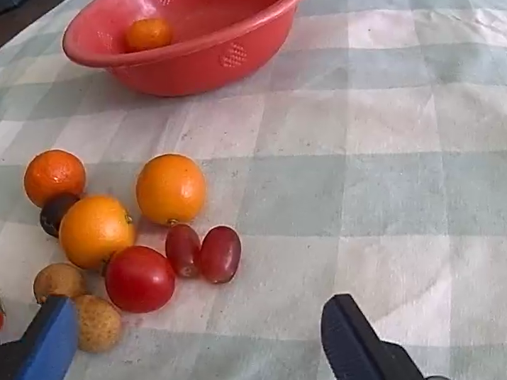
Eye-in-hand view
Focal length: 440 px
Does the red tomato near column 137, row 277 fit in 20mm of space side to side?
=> no
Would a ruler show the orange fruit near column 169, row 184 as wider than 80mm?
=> no
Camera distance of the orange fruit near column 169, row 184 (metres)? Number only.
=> 0.216
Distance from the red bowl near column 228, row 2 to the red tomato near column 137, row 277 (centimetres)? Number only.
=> 27.8
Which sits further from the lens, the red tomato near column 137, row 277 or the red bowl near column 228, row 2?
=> red bowl
